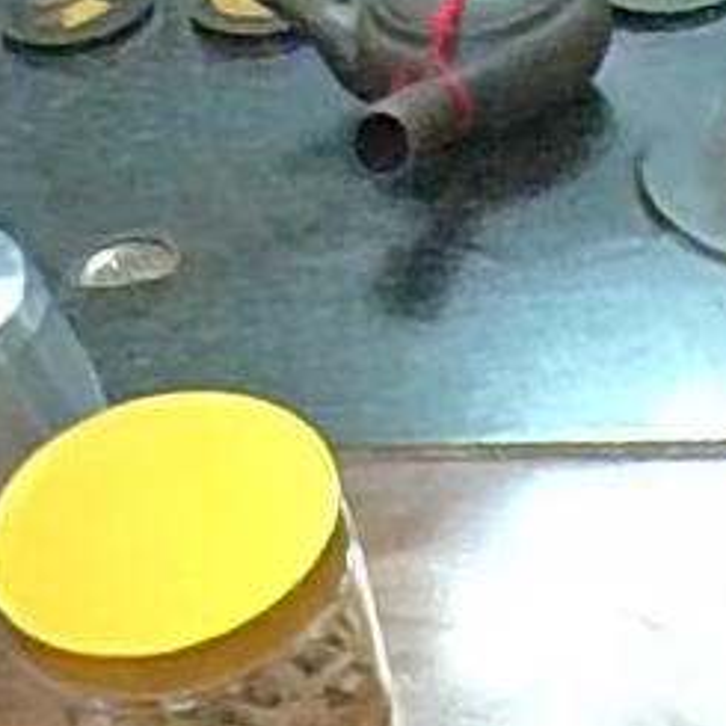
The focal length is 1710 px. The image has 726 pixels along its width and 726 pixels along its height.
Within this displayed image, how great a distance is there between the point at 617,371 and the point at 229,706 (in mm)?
180

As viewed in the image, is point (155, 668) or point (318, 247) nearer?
point (155, 668)

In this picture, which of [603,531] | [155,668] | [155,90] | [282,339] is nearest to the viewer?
[155,668]

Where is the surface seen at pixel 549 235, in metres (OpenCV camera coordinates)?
(0.065, -0.044, 0.589)

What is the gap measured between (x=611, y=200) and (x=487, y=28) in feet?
0.272

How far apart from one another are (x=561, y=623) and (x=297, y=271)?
0.191 m

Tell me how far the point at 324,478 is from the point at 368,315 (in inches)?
6.63

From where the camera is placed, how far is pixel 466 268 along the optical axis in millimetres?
581

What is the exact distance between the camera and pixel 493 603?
47.1cm

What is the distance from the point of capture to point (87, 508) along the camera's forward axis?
40.5 cm

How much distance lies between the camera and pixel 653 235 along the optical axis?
1.890 feet

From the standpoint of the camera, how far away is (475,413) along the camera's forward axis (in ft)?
1.727

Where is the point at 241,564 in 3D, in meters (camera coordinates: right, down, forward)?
(-0.027, 0.046, 0.390)

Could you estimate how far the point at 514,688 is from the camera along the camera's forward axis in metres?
0.447

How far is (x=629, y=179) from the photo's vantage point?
0.604 meters

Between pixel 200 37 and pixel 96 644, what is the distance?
398mm

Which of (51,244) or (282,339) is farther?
(51,244)

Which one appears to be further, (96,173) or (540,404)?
(96,173)

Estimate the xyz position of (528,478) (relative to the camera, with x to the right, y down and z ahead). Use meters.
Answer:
(0.049, 0.034, 0.504)

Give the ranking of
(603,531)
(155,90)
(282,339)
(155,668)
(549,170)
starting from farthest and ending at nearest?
(155,90) > (549,170) > (282,339) > (603,531) > (155,668)

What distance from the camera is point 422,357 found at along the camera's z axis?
21.55 inches

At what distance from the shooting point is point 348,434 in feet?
1.717

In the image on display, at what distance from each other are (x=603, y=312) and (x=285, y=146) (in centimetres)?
16.6
